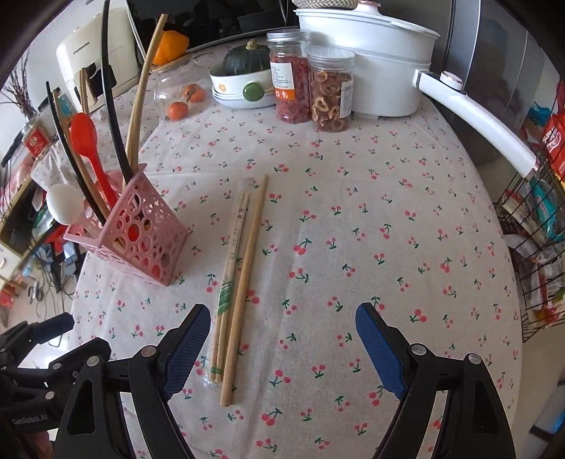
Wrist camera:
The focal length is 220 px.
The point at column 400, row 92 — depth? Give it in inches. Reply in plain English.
It's 8.7 in away.
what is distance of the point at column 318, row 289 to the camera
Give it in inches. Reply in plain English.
Maybe 7.1 in.
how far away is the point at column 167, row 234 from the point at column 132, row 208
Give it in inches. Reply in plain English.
About 2.1 in apart.
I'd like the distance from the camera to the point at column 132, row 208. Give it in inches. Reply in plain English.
Around 5.5 in.
